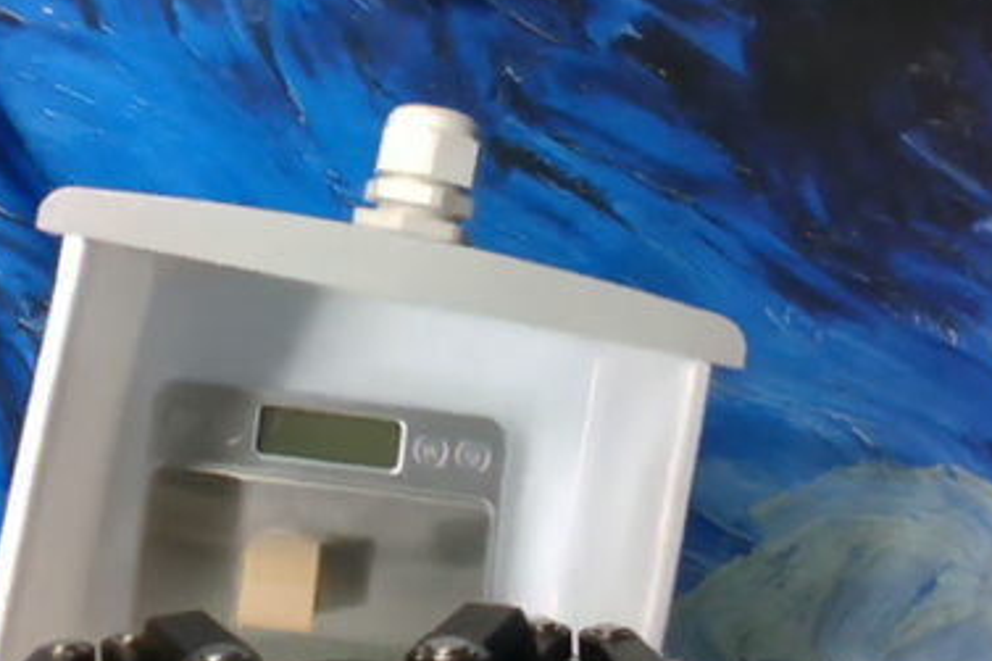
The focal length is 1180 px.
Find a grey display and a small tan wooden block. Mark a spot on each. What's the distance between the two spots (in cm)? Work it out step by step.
Grey display: pixel (327, 435), depth ≈ 34.6 cm
Small tan wooden block: pixel (290, 583), depth ≈ 33.2 cm
Difference in the image plane ≈ 4.1 cm
Depth difference = 34.6 - 33.2 = 1.4 cm
Straight-line distance = sqrt(difference in the image plane^2 + depth difference^2) = sqrt(4.1^2 + 1.4^2) = 4.3 cm
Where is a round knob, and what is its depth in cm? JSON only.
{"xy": [424, 167], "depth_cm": 29.6}
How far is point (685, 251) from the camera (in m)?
0.464
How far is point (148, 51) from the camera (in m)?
0.465
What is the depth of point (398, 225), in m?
0.294
